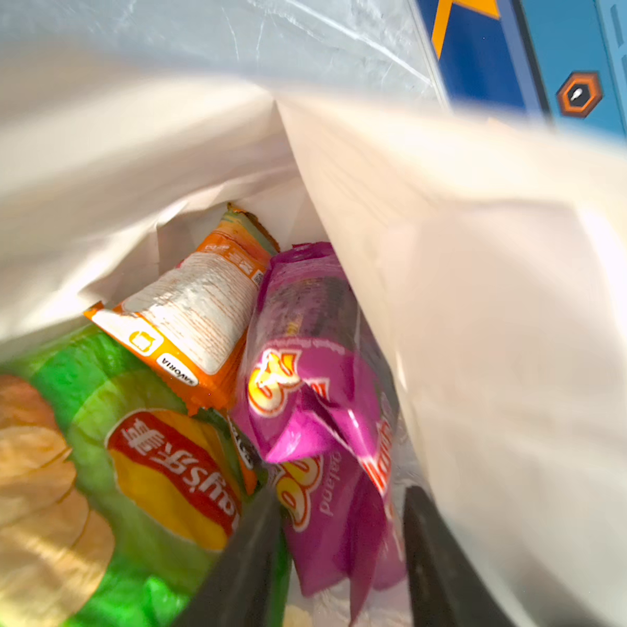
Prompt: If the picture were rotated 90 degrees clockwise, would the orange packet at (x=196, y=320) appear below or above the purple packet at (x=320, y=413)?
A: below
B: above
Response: B: above

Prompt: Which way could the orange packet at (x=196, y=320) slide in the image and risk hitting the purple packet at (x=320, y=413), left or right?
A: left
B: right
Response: B: right

